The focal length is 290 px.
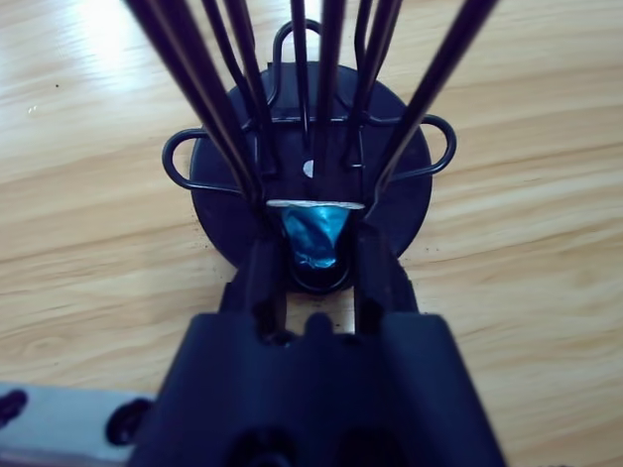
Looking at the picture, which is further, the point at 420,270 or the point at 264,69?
the point at 264,69

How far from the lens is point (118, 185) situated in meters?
0.14

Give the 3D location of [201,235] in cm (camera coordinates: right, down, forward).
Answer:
(-5.2, 0.1, 14.0)

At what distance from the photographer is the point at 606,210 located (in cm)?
13.8

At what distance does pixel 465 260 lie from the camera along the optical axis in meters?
0.14

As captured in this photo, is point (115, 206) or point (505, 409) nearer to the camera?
point (505, 409)

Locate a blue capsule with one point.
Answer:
(312, 235)

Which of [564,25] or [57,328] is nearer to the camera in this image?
[57,328]

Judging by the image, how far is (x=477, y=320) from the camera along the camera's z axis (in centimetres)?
13.0

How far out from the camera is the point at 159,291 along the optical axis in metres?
0.14

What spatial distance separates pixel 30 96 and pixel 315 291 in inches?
7.13

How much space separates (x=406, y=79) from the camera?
153 millimetres

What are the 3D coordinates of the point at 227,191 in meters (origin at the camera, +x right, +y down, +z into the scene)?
(-0.037, -0.018, 0.131)

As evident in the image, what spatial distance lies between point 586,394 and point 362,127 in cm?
15.7

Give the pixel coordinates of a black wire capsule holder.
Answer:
(311, 166)

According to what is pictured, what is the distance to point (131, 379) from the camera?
0.13 metres

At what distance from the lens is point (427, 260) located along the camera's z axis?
13.6 cm

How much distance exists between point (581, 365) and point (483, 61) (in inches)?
6.09

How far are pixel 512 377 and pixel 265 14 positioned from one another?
8.48 inches
